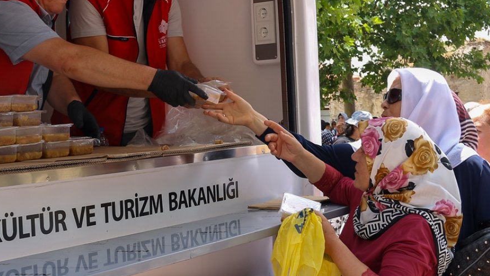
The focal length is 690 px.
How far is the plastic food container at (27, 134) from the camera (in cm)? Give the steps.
Endpoints: (15, 135), (42, 134)
True size ≈ 9.7 cm
Apparent size = √((42 − 15)² + (135 − 134)²) = 27 px
Depth = focal length × true size ÷ apparent size = 690 × 9.7 ÷ 27 = 247.9 cm
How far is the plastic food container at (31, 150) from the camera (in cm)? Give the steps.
Endpoints: (16, 153), (42, 150)
True size ≈ 9.4 cm
Apparent size = √((42 − 16)² + (153 − 150)²) = 26 px
Depth = focal length × true size ÷ apparent size = 690 × 9.4 ÷ 26 = 249.5 cm
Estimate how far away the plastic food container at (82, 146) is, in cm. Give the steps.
Endpoints: (69, 146), (94, 146)
True size ≈ 9.9 cm
Apparent size = 94 − 69 = 25 px
Depth = focal length × true size ÷ apparent size = 690 × 9.9 ÷ 25 = 273.2 cm
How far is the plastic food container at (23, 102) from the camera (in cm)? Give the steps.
Endpoints: (11, 103), (38, 103)
True size ≈ 10.3 cm
Apparent size = 38 − 11 = 27 px
Depth = focal length × true size ÷ apparent size = 690 × 10.3 ÷ 27 = 263.2 cm
